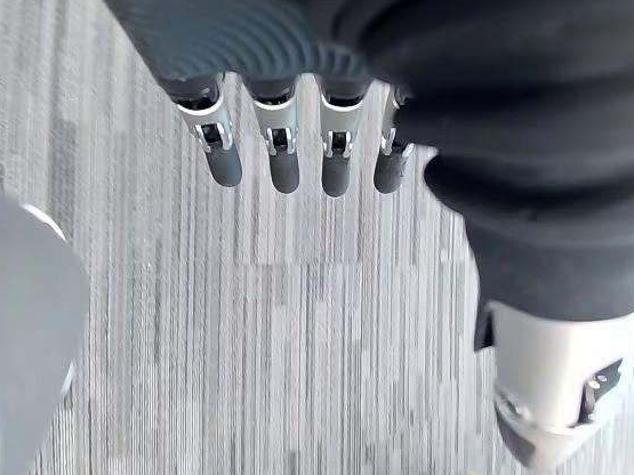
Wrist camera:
In camera coordinates, the spot at pixel (340, 176) has a depth of 6.4 inches.
From the lens, the spot at pixel (185, 162) is about 24.2 inches away.
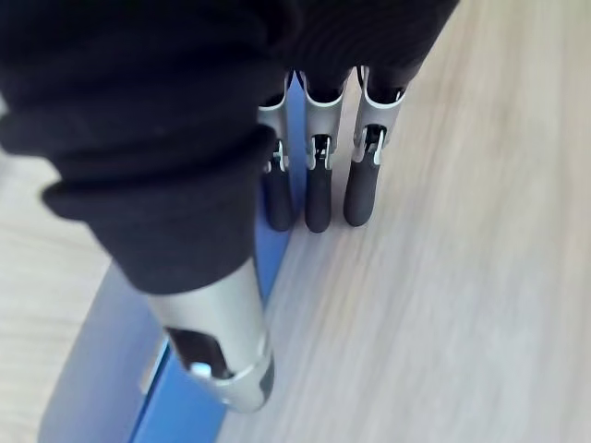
In camera coordinates, the spot at pixel (386, 29) has a depth of 2.6 inches.
From the lens, the spot at pixel (20, 82) is about 1.7 inches away.
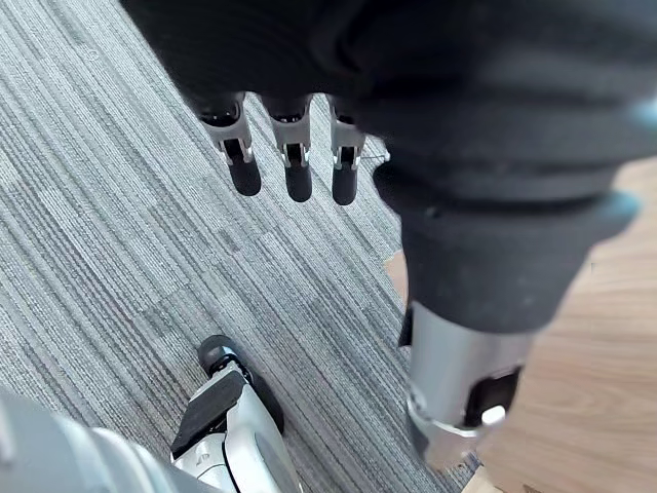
In camera coordinates, the spot at pixel (532, 380) has a depth of 14.1 inches.
From the lens, the spot at pixel (271, 64) is about 2.2 inches away.
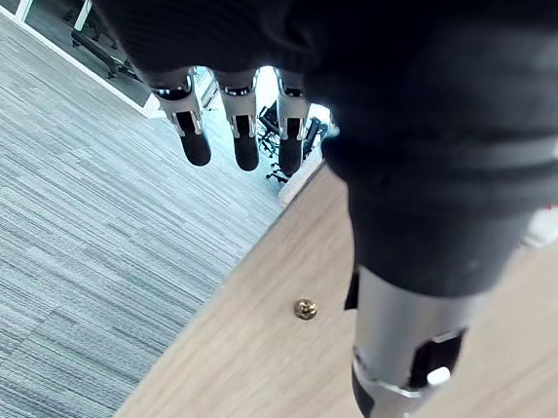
In camera coordinates, the spot at pixel (524, 331) has a depth of 4.3 inches.
From the lens, the spot at pixel (392, 120) is about 1.8 inches away.
